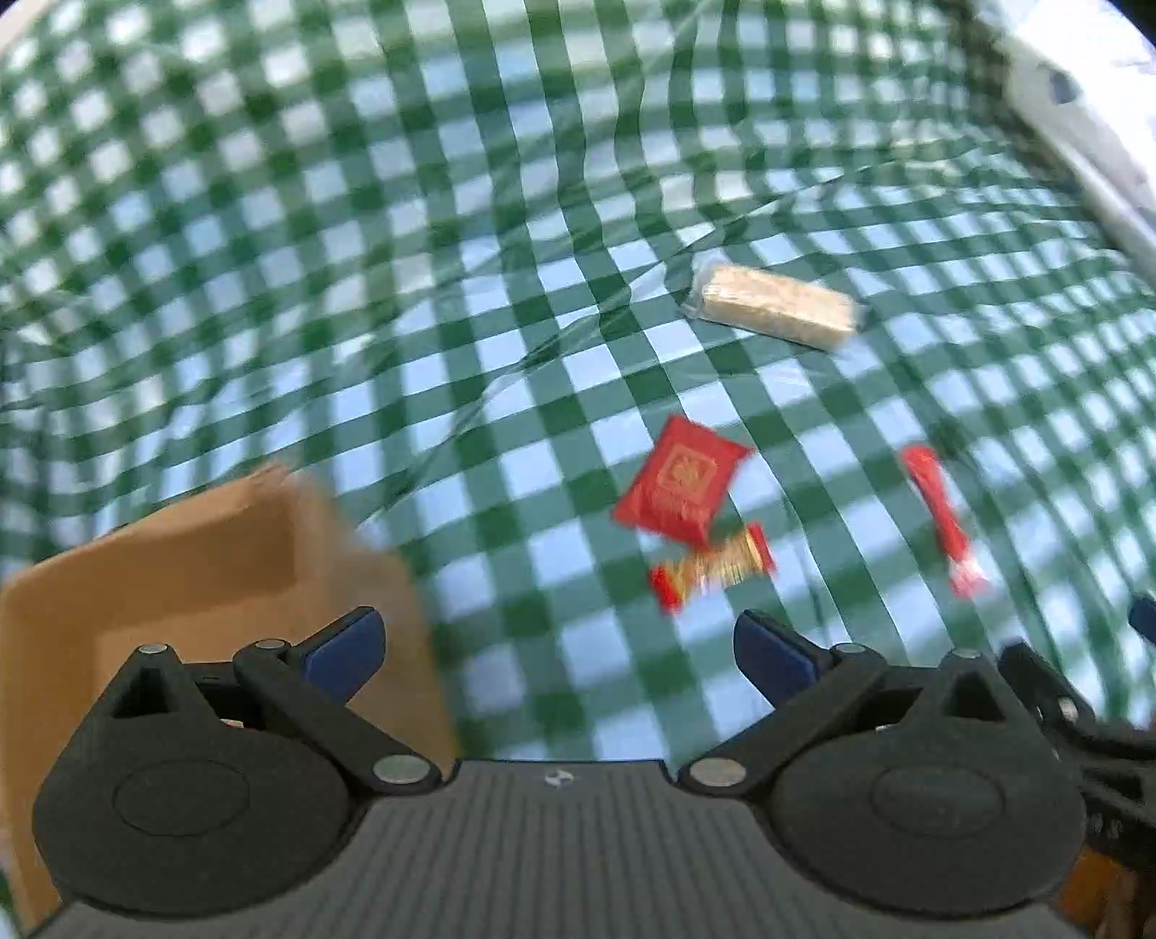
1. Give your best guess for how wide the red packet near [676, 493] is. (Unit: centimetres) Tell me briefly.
From the image, the width of the red packet near [676, 493] is estimated at 5.0 cm.
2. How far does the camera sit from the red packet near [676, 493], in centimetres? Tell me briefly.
In camera coordinates, the red packet near [676, 493] has a depth of 30.2 cm.
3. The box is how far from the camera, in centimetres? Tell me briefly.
In this image, the depth of the box is roughly 24.3 cm.
